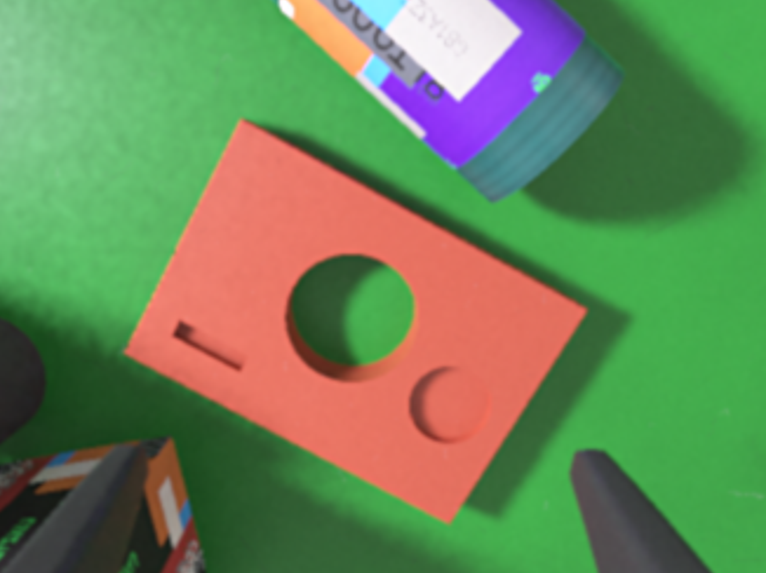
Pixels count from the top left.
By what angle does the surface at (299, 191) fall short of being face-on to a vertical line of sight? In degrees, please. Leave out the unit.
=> 0
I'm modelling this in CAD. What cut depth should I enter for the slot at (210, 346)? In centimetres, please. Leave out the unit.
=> 0.5
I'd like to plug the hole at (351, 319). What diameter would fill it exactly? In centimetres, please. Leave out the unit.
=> 4.4
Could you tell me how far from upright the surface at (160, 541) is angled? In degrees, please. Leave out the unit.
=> 0
